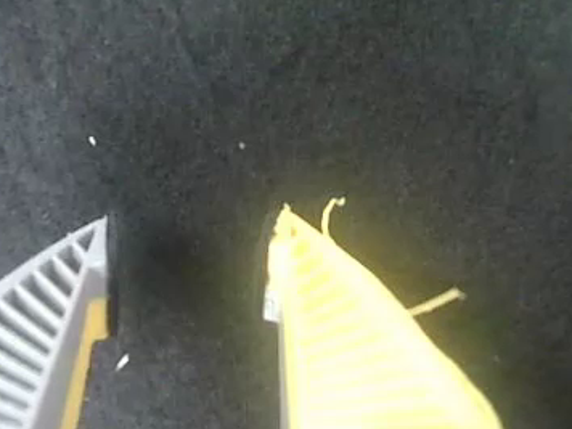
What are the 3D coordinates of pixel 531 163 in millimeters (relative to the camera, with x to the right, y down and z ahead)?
(43, -9, 137)

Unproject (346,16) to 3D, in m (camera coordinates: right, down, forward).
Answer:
(0.011, -0.035, 0.129)

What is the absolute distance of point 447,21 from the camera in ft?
0.431

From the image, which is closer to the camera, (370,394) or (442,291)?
(370,394)

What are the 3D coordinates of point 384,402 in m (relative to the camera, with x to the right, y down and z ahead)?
(0.011, 0.021, 0.090)

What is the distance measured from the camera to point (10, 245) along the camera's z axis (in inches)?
4.94

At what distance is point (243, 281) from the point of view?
13.2cm

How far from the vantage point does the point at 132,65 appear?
12.4 cm

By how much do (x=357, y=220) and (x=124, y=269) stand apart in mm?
42

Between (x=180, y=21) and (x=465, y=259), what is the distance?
0.066 m

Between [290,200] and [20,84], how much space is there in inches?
2.04

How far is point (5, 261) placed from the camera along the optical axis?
12.6cm

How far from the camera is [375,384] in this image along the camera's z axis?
0.092 metres

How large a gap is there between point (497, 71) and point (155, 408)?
3.36 inches

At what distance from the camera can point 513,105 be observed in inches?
5.32

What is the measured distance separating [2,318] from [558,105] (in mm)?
100

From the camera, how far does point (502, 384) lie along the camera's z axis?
141 mm

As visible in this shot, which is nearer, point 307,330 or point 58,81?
point 307,330

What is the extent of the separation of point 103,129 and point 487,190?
0.069m

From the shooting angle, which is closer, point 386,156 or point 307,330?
point 307,330

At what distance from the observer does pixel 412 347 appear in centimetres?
9.7
